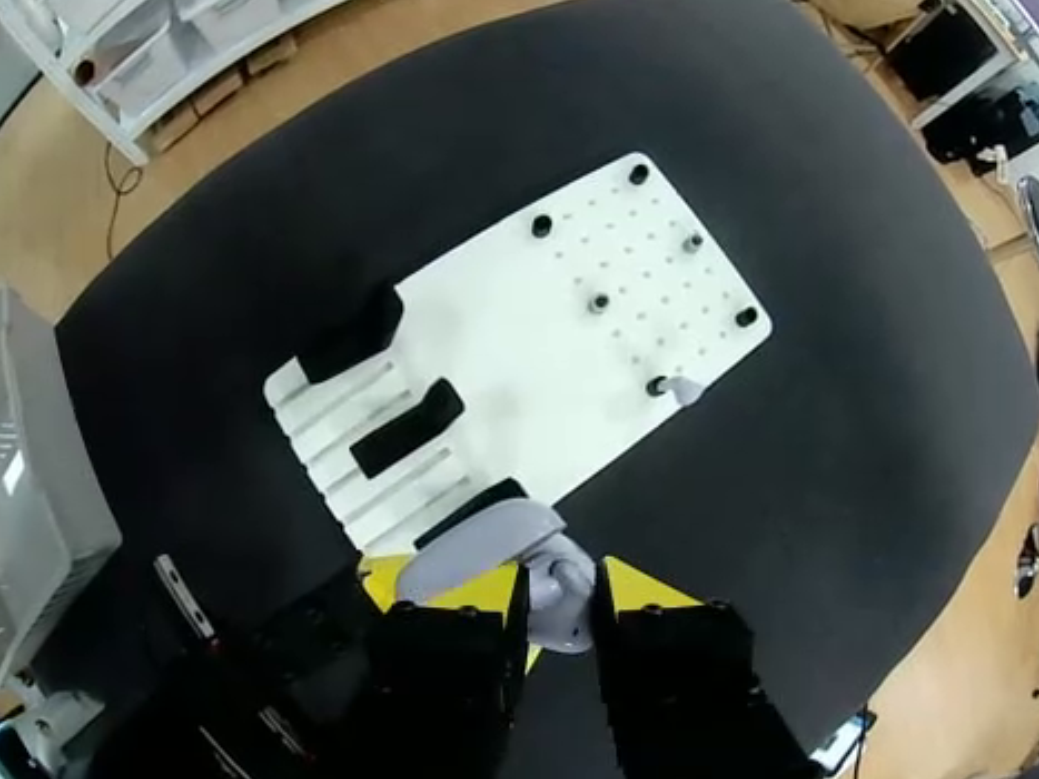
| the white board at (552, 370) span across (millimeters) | 156 |
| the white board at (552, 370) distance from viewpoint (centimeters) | 27.2 |
